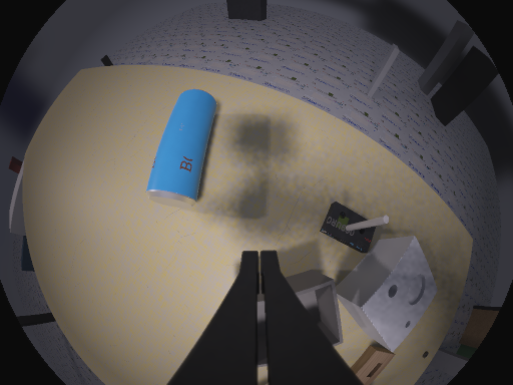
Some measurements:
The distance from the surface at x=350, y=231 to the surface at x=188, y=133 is 19 cm.
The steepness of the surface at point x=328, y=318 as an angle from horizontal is 90 deg.
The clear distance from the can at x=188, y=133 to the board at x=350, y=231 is 13 cm.
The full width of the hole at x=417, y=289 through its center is 3 cm.
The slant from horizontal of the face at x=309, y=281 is 90 deg.
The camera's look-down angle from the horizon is 73 deg.
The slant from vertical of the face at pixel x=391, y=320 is 90 deg.
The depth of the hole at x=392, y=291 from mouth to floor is 1 cm.
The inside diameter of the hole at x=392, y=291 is 1 cm.
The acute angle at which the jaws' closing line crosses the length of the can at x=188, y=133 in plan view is 85 deg.
